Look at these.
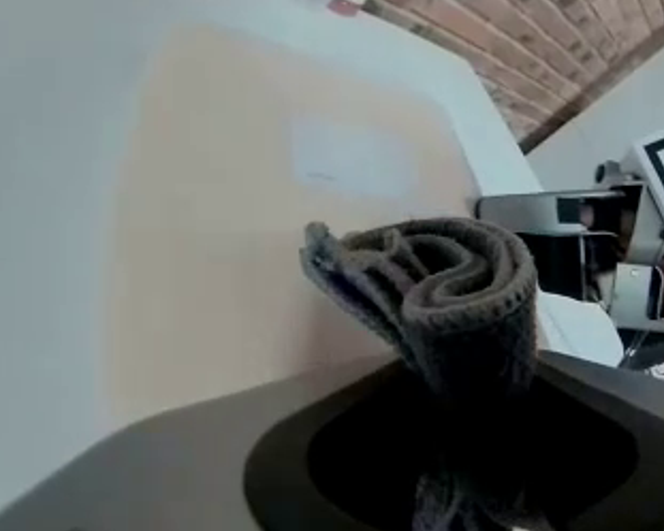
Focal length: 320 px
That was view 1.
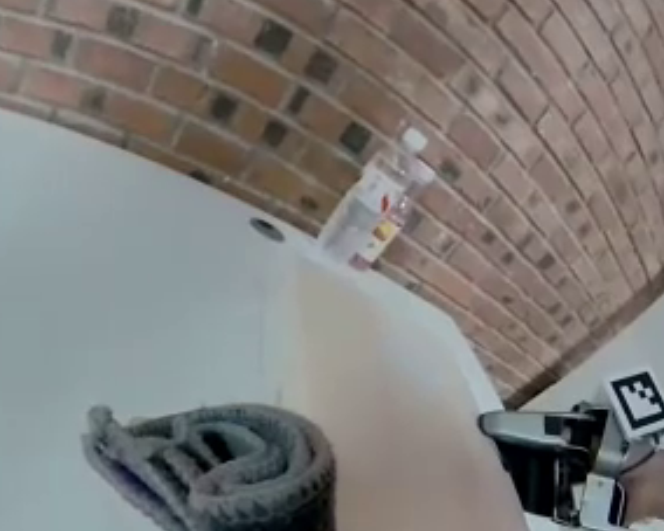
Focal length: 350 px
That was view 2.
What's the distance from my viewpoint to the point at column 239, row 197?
59.0 centimetres
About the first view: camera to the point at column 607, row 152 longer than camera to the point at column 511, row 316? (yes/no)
Yes
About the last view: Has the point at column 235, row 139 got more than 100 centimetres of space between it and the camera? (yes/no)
No
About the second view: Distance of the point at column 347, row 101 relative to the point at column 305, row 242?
22.6 centimetres
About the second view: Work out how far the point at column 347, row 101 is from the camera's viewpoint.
55.5 centimetres
